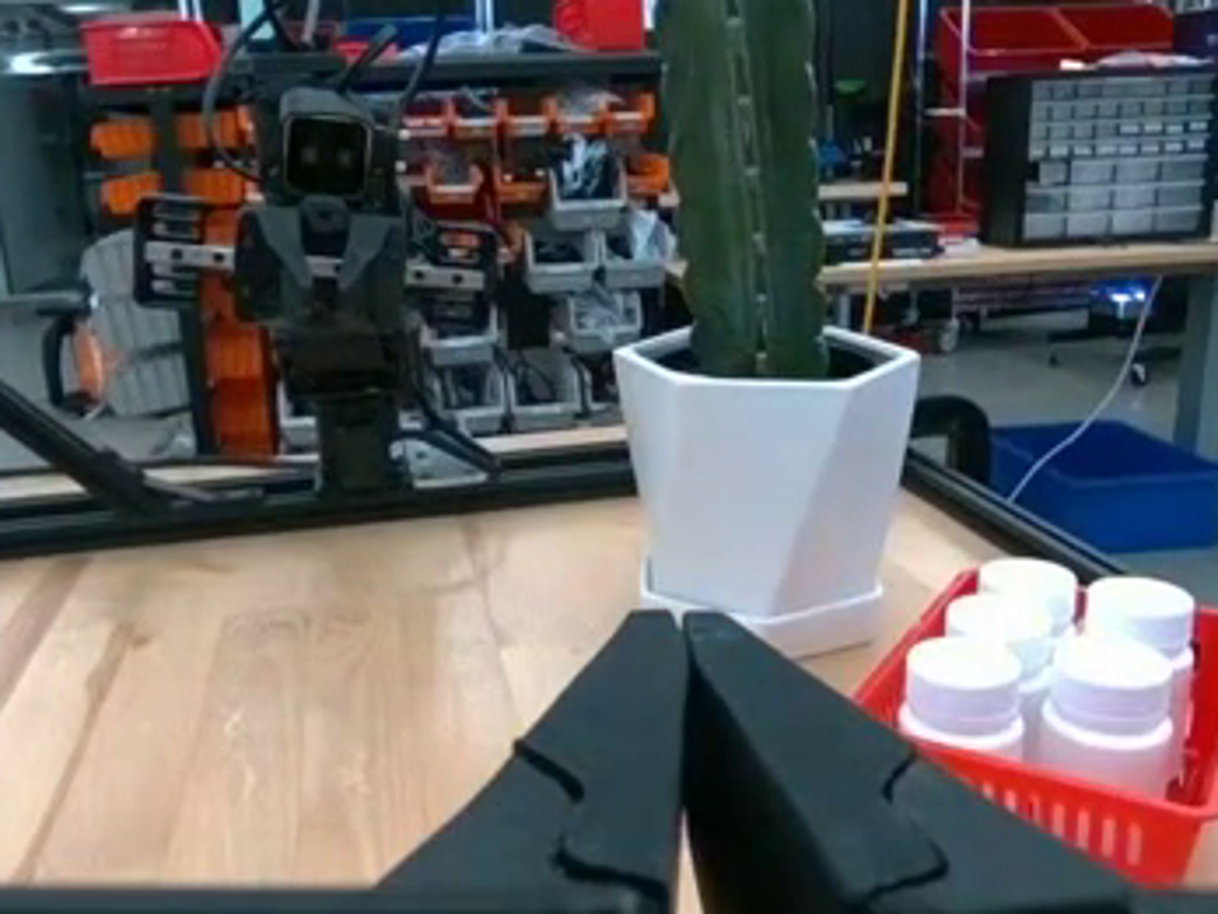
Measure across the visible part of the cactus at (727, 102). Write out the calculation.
True span ≈ 6.5 cm
Endpoints: (665, 105), (812, 99)
Span in pixels = sqrt((812 - 665)^2 + (105 - 99)^2) = 147 px
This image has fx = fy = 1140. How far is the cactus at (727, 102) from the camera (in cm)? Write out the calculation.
Distance from the camera = focal length * true span / span in pixels = 1140 * 6.5 / 147 = 50.4 cm
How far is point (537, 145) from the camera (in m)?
2.41
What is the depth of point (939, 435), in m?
0.82
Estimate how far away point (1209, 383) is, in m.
2.98
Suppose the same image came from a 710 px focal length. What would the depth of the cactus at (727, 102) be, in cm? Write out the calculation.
Distance from the camera = focal length * true span / span in pixels = 710 * 6.5 / 147 = 31.4 cm
